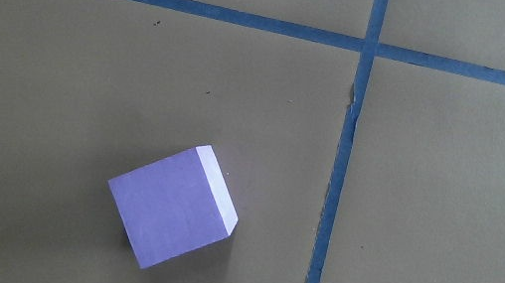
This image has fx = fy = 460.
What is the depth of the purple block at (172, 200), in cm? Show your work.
Physical span ≈ 5.9 cm
Opposite edges: (158, 161), (192, 250)
Span in pixels = √((192 − 158)² + (250 − 161)²) = 95 px
Depth = focal length × physical span ÷ span in pixels = 460 × 5.9 ÷ 95 = 28.6 cm
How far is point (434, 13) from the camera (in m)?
0.339
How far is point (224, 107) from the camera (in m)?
0.344
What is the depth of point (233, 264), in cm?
34.6
